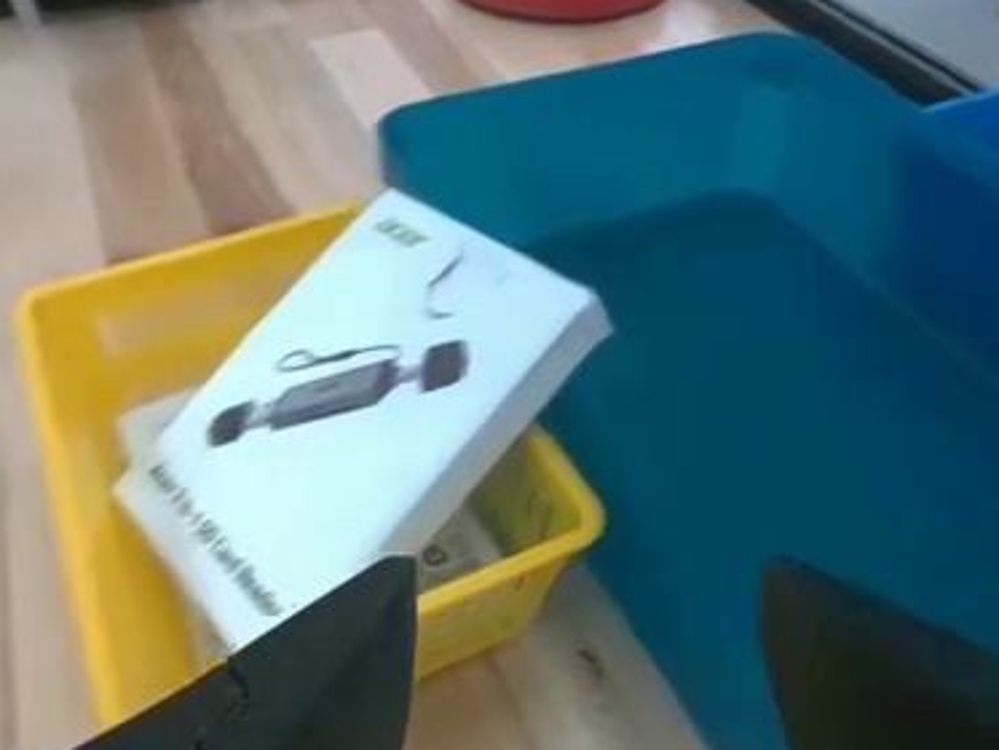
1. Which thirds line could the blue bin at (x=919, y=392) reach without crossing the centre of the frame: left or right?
right
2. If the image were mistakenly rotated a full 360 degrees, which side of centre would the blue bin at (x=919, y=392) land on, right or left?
right
